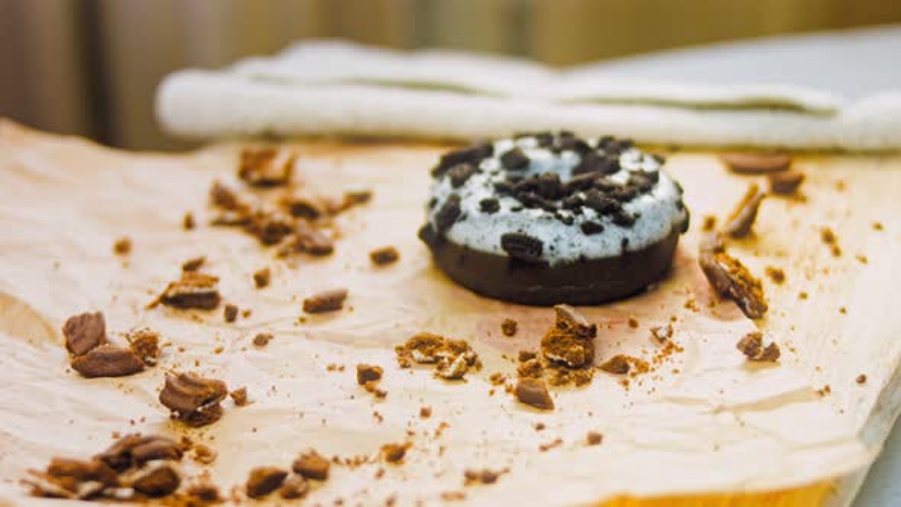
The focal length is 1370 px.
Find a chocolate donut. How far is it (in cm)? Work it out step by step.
Location: (555, 217)
Opposite edges: (429, 217), (686, 220)
Span in pixels = √((686 − 429)² + (220 − 217)²) = 257 px
Real span ≈ 8.4 cm
Depth = focal length × real span ÷ span in pixels = 1370 × 8.4 ÷ 257 = 44.8 cm
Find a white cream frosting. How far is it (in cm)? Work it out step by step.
Location: (544, 223)
Opposite edges: (434, 205), (684, 211)
Span in pixels = √((684 − 434)² + (211 − 205)²) = 250 px
Real span ≈ 8.1 cm
Depth = focal length × real span ÷ span in pixels = 1370 × 8.1 ÷ 250 = 44.4 cm
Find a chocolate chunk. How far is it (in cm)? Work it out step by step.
Location: (107, 362)
Opposite edges: (72, 364), (142, 362)
Span in pixels = √((142 − 72)² + (364 − 362)²) = 70 px
Real span ≈ 2.1 cm
Depth = focal length × real span ÷ span in pixels = 1370 × 2.1 ÷ 70 = 41.1 cm
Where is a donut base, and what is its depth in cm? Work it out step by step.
Location: (556, 277)
Opposite edges: (446, 274), (666, 271)
Span in pixels = √((666 − 446)² + (274 − 271)²) = 220 px
Real span ≈ 7.1 cm
Depth = focal length × real span ÷ span in pixels = 1370 × 7.1 ÷ 220 = 44.2 cm
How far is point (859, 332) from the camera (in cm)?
42.3
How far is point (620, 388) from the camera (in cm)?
39.8
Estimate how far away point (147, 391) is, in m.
0.403
